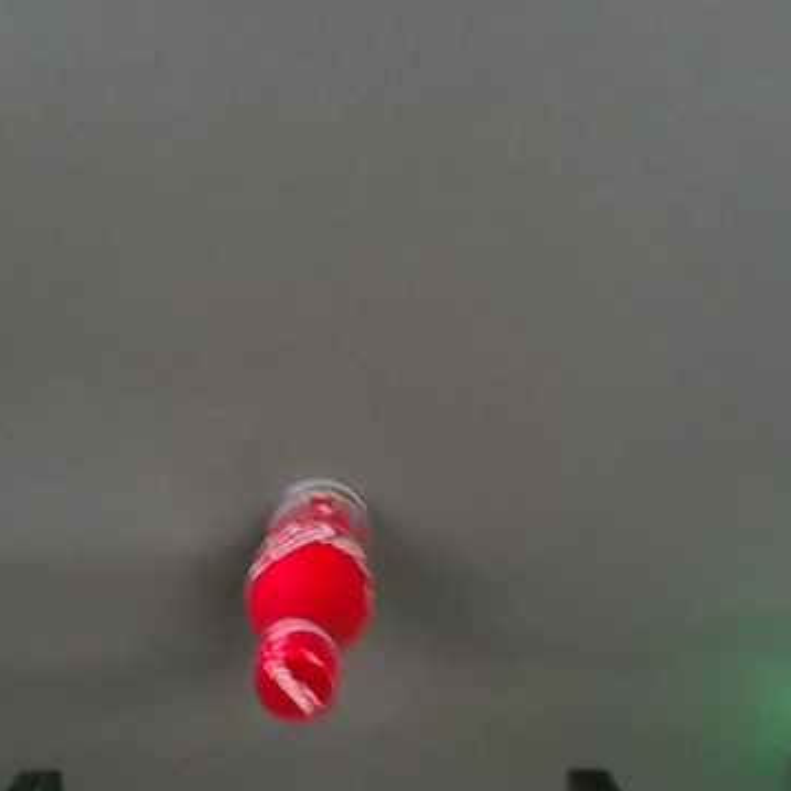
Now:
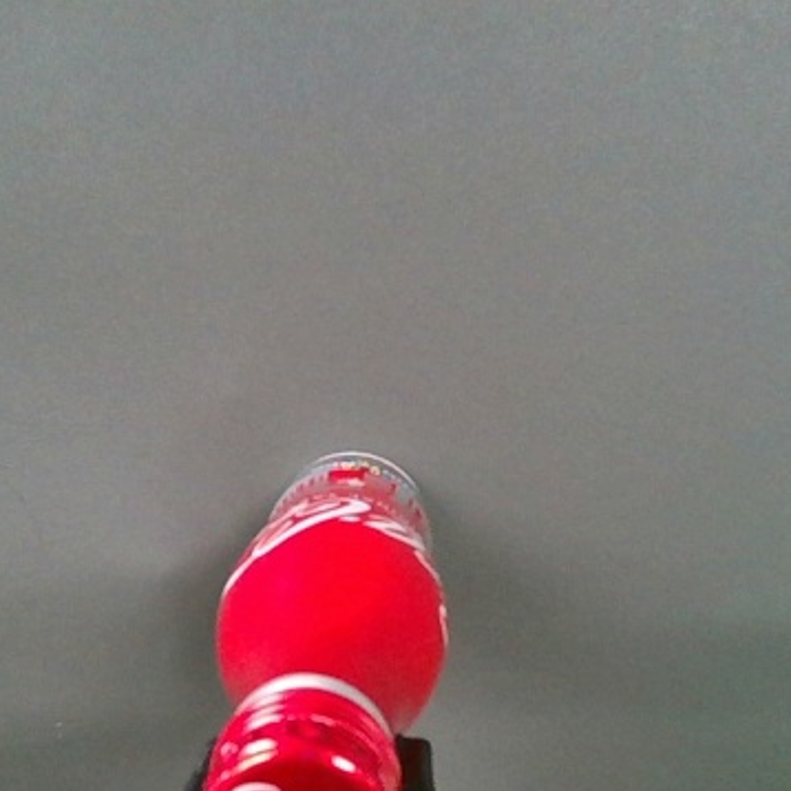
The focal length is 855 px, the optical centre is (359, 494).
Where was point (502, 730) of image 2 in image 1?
[416, 664]
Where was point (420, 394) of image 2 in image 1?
[368, 443]
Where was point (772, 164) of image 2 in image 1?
[605, 304]
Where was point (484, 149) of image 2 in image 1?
[415, 288]
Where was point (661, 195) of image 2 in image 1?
[531, 321]
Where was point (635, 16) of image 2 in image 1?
[516, 207]
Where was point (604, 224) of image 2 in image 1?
[493, 338]
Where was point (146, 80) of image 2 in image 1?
[197, 236]
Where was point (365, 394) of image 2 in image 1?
[332, 441]
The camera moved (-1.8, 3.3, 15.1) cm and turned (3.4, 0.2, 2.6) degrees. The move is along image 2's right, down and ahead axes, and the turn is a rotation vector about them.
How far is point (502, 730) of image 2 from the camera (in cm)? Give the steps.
Match in image 1: (416, 664)
Lens distortion: small
Without the rotation = (416, 664) rotated by (-3.4, -0.2, -2.6) degrees = (423, 715)
Disparity in x = 423 - 502 = -79 px
Pixels from centre = 423 - 359 = 64 px
Depth = (focal length × move right - pixels from centre × move ahead) / disparity = (855 × (-1.8) - 64 × 15.1) / (-79) = (-1539 - 966.4) / (-79) = -2505.4 / (-79) = 31.7 cm
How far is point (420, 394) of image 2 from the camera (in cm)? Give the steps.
Match in image 1: (368, 443)
Lens distortion: small
Without the rotation = (368, 443) rotated by (-3.4, -0.2, -2.6) degrees = (364, 493)
Disparity in y = 493 - 394 = 99 px
Pixels from centre = 493 - 494 = -1 px
Depth = (focal length × move down - pixels from centre × move ahead) / disparity = (855 × 3.3 - (-1) × 15.1) / 99 = (2821.5 - (-15.1)) / 99 = 2836.6 / 99 = 28.7 cm
